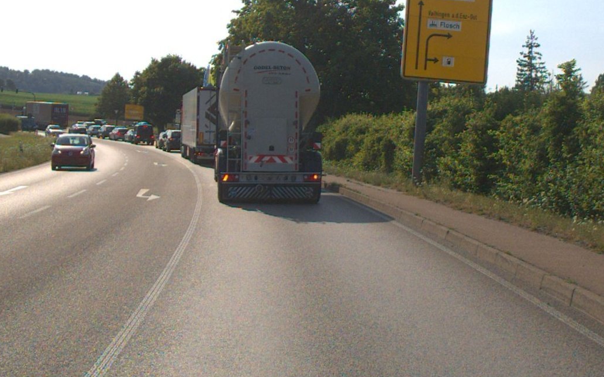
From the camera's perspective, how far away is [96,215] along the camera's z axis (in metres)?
18.9

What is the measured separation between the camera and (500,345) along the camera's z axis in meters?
7.27

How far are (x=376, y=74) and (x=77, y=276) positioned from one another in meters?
47.7

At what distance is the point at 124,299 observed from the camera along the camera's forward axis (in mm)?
9081

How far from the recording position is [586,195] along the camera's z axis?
16307mm

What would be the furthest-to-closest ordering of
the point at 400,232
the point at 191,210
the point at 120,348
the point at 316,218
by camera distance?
the point at 191,210, the point at 316,218, the point at 400,232, the point at 120,348

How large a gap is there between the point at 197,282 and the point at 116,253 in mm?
2692

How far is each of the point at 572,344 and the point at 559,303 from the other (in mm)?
1926

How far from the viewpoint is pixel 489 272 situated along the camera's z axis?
1139 cm

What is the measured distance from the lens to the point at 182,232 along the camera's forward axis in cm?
1573

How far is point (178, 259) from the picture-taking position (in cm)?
1228

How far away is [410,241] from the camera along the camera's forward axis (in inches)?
582

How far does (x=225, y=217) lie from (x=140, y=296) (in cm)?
948

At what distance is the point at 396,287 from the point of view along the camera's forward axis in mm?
10139

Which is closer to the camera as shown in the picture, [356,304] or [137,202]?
[356,304]

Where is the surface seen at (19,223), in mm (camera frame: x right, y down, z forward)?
(-5003, 592, 16821)

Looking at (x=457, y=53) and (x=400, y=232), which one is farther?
(x=457, y=53)

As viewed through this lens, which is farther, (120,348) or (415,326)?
(415,326)

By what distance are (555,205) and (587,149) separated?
1.41m

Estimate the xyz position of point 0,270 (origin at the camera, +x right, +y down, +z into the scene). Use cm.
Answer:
(-349, 90, 1104)

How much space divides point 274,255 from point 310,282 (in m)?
2.56

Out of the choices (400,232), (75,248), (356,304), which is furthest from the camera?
(400,232)

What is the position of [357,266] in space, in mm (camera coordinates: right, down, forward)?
(687, 917, 11758)
